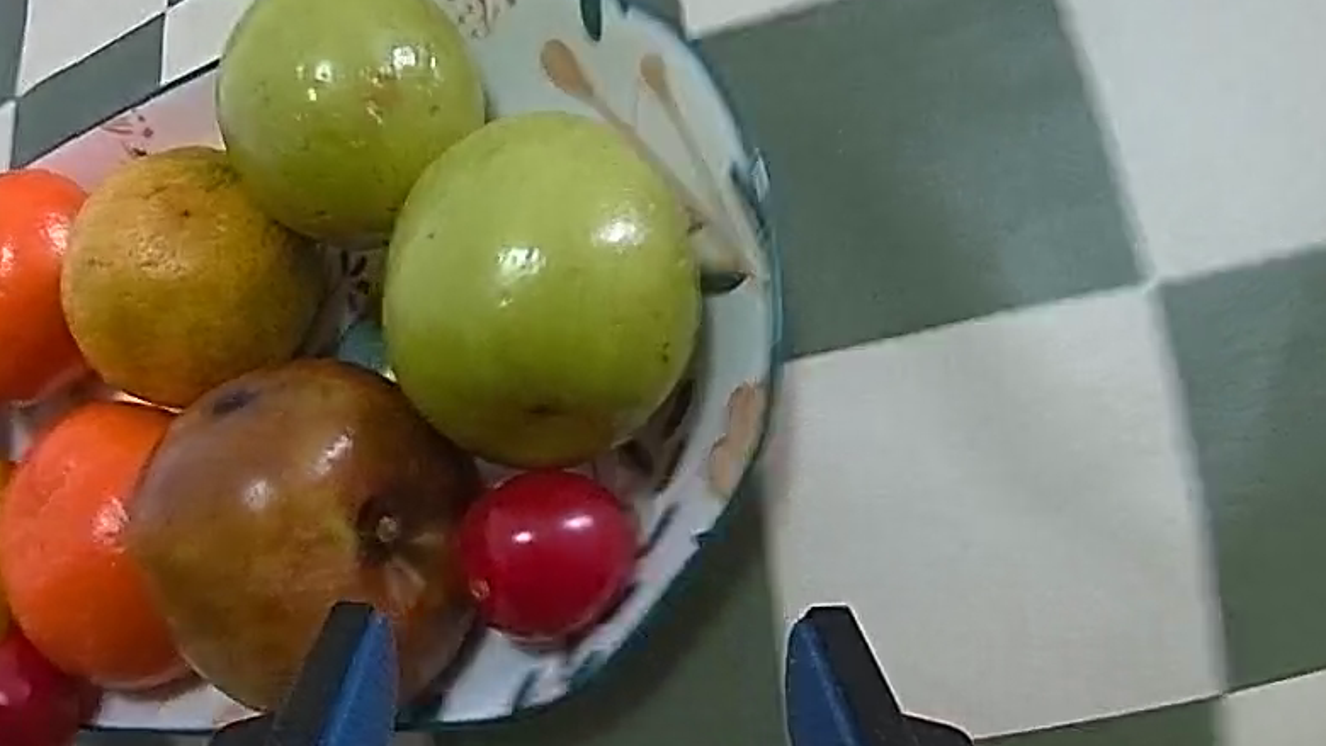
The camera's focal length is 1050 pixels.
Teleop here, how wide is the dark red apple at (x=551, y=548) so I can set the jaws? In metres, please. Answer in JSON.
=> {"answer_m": 0.029}
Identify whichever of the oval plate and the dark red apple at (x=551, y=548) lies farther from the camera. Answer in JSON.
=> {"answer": "oval plate"}
